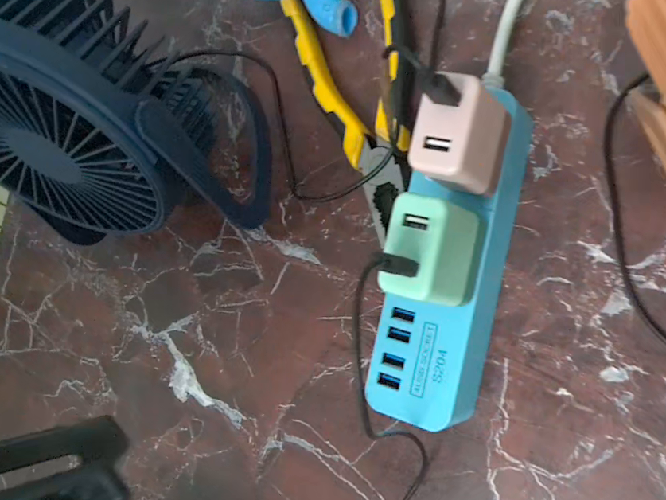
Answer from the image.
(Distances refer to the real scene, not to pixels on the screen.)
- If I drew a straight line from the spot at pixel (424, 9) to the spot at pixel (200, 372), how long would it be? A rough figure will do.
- I get 10 inches.
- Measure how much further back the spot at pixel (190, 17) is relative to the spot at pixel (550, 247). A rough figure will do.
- It's 7 inches farther away.
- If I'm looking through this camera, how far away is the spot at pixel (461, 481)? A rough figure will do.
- Roughly 11 inches.
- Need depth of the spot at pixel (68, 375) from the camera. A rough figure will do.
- I'd estimate 18 inches.
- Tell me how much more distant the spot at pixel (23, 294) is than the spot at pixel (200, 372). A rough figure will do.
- 5 inches farther.
